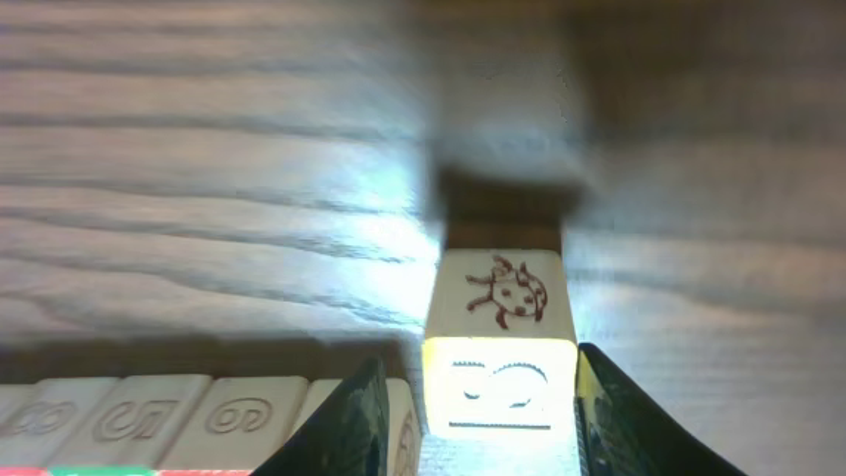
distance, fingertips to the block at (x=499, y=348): 1 centimetre.
